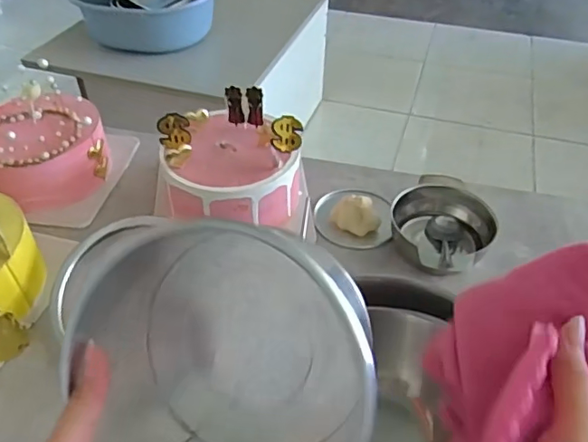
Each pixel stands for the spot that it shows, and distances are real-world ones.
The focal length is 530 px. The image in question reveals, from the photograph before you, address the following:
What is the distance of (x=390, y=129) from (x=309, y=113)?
10.89 inches

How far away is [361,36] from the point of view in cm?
229.5

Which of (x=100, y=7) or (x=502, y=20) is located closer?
(x=100, y=7)

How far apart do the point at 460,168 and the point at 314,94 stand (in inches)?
20.95

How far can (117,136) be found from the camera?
2.693 feet

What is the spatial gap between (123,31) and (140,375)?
0.982m

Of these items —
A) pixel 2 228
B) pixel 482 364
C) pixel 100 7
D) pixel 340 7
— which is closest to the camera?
pixel 482 364

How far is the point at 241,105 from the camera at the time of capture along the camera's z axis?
2.283 ft

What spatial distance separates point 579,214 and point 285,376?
0.562 metres

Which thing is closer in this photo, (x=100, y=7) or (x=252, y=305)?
(x=252, y=305)

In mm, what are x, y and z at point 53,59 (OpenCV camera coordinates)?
(-520, -349, 1146)

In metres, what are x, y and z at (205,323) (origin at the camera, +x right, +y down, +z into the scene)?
(-0.054, 0.063, 0.327)

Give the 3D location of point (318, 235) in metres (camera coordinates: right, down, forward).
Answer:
(0.032, 0.018, 0.681)

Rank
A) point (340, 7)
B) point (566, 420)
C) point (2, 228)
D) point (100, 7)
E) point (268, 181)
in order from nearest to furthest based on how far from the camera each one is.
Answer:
point (566, 420) → point (2, 228) → point (268, 181) → point (100, 7) → point (340, 7)

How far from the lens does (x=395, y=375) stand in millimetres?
454

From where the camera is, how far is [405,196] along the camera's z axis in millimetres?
672

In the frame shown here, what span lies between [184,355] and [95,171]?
479 mm

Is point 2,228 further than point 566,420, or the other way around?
point 2,228

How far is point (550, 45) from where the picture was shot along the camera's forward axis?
2194 mm

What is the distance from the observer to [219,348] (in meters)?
0.325

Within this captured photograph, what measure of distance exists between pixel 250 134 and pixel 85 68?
66.4cm

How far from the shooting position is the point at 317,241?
678 millimetres

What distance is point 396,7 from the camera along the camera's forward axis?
246.9cm
